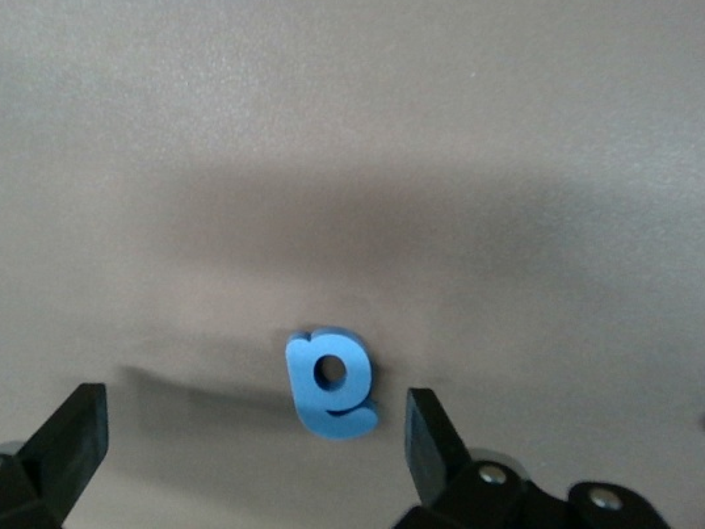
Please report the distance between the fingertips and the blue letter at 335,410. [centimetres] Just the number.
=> 2.7
